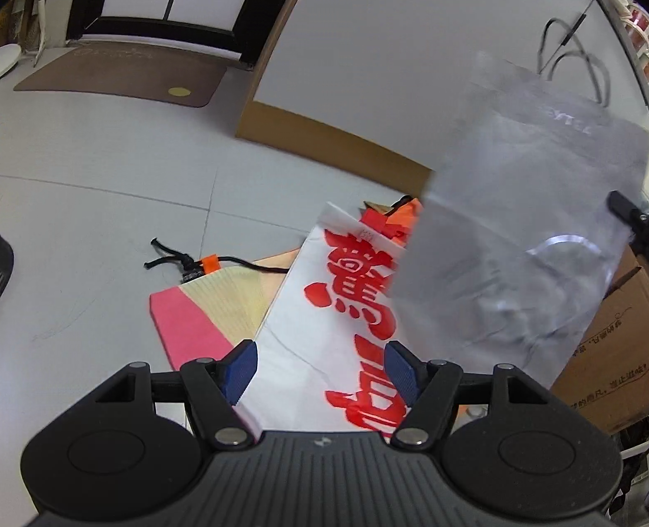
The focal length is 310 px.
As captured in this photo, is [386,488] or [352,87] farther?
[352,87]

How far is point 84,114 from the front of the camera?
16.33 inches

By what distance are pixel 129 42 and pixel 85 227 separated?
0.825 meters

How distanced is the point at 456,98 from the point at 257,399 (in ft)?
2.006

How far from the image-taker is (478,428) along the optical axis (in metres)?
0.056

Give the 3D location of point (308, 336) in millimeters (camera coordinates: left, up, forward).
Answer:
(17, -80, 332)

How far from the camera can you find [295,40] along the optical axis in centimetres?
41.3

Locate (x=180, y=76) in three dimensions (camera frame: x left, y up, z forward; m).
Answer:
(0.374, 0.487, 0.631)

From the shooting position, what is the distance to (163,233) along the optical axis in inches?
13.96

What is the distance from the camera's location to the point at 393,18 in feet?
1.252

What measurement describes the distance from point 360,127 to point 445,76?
20.1 centimetres

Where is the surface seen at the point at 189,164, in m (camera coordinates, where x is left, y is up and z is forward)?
(0.220, 0.163, 0.453)

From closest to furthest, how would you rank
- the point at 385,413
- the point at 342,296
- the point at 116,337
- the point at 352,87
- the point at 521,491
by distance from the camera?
the point at 521,491, the point at 116,337, the point at 385,413, the point at 342,296, the point at 352,87

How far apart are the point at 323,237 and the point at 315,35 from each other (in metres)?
0.342

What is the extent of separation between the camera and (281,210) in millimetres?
476

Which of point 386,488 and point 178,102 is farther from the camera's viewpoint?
point 178,102

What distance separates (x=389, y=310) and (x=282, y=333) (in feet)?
0.496

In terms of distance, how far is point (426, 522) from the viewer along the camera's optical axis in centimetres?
3.4

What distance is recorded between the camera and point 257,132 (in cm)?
55.0

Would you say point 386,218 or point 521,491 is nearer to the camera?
point 521,491

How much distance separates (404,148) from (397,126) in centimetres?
5.7

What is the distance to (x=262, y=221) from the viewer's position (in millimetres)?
444

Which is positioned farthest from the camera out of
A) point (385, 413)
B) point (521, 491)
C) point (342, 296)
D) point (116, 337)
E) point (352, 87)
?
point (352, 87)
